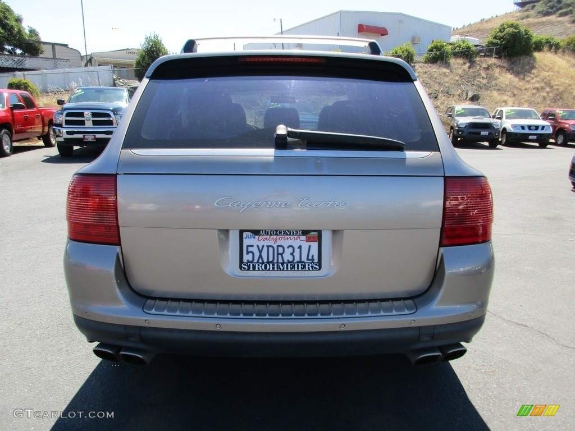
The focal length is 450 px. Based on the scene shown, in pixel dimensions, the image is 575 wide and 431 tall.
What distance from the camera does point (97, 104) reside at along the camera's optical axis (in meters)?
13.5

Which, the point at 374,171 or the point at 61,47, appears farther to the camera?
the point at 61,47

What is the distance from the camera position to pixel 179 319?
86.3 inches

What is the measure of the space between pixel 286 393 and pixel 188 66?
6.71ft

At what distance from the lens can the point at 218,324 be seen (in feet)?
7.14

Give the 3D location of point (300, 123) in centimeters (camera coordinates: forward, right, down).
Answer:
(262, 8, -53)

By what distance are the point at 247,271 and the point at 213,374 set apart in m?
1.10

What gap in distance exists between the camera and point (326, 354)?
2240mm

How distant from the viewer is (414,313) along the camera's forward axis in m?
2.24

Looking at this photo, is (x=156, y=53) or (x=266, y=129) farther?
(x=156, y=53)

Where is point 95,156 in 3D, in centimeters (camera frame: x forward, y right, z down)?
(1464, -621, -189)

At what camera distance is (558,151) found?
2028 cm

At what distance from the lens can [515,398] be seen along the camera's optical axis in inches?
109

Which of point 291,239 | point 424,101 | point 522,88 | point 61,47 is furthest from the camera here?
point 61,47

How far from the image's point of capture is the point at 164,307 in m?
2.24

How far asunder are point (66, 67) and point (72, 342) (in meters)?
57.0

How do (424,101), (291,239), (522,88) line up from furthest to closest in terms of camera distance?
(522,88) → (424,101) → (291,239)

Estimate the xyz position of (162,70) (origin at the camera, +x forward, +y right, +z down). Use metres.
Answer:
(2.68, -0.74, -0.85)

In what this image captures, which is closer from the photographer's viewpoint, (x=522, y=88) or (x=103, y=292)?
(x=103, y=292)

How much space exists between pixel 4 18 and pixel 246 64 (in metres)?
54.2

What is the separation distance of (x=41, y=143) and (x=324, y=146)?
1967cm

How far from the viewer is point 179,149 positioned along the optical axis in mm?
2297

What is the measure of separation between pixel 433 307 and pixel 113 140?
6.19ft
